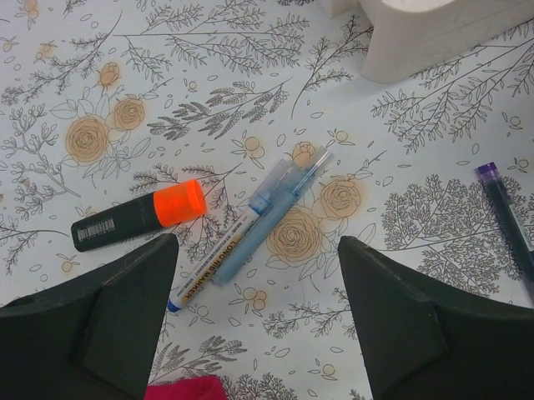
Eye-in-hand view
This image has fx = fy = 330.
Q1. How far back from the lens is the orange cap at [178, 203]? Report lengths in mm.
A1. ~227 mm

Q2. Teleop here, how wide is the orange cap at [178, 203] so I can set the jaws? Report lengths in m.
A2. ~0.035 m

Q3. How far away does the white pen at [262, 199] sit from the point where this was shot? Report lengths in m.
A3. ~0.224 m

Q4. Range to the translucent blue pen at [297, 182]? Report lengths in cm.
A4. ~22.1 cm

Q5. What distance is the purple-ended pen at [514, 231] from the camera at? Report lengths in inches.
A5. ~7.8 in

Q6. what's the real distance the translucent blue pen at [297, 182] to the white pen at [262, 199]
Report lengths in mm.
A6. ~26 mm

